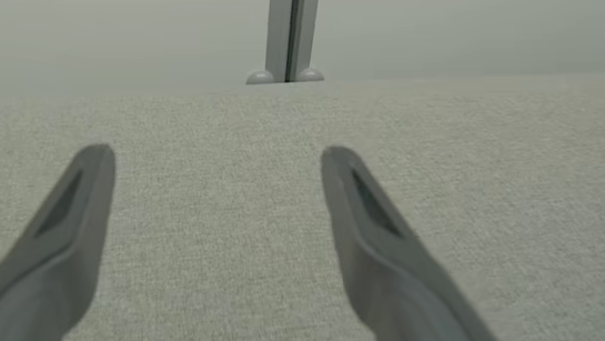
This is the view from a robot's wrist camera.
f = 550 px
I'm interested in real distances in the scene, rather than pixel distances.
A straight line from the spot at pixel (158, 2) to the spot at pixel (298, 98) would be 31 cm long.
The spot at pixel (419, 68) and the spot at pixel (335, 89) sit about 38 cm from each other.
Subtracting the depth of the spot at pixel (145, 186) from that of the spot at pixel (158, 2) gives 33 cm.
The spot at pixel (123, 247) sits 26 cm from the camera.
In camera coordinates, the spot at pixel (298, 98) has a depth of 42 cm.
